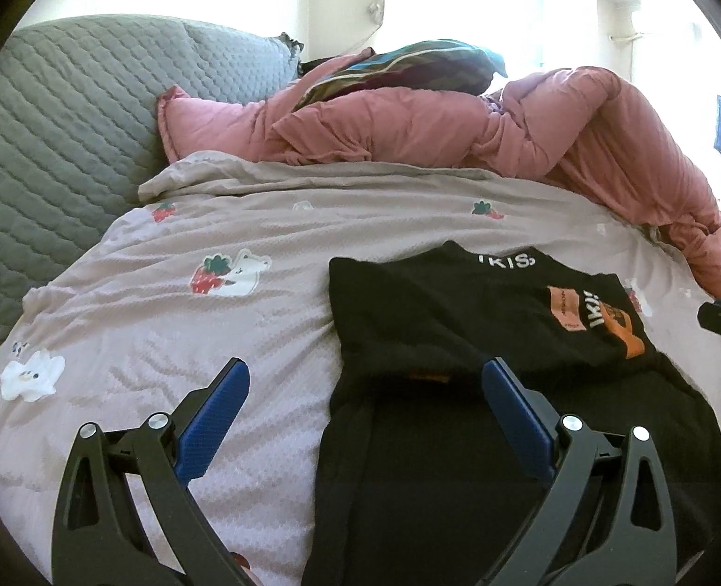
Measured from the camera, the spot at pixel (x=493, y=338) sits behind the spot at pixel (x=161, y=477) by 6.8 inches.
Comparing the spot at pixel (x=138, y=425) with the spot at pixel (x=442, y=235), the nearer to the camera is the spot at pixel (x=138, y=425).
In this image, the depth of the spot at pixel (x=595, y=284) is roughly 11.8 inches.
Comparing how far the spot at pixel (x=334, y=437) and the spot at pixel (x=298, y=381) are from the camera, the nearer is the spot at pixel (x=334, y=437).
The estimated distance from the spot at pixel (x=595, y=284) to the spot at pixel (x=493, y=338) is 9.2 inches.
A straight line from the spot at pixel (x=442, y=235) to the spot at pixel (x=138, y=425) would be 15.7 inches long.
